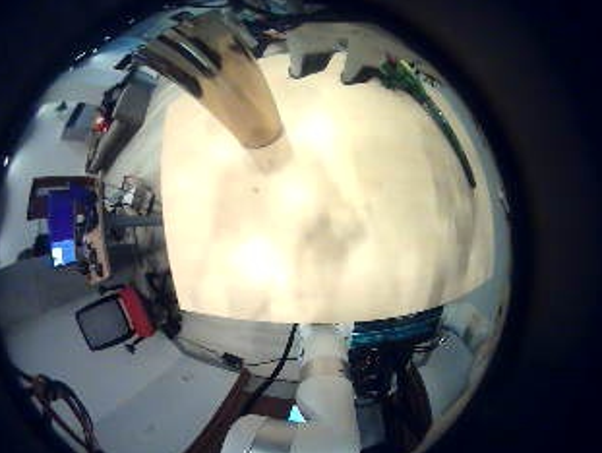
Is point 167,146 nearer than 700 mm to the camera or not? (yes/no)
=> Yes.
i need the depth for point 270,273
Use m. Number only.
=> 0.290
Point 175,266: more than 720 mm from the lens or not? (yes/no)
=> No.
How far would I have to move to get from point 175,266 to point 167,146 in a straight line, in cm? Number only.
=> 39.5
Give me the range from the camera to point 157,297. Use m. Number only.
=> 0.872
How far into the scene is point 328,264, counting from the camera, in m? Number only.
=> 0.288
